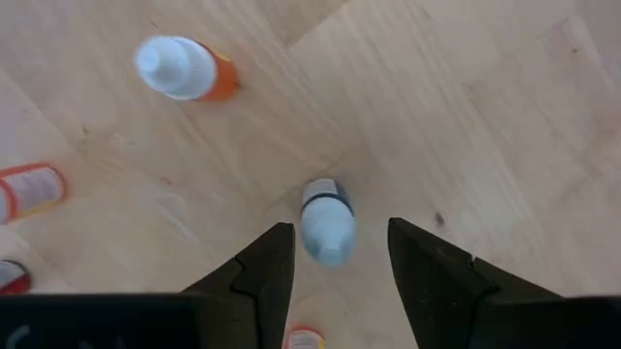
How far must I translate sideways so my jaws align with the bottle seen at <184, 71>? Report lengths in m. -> left by 0.044 m
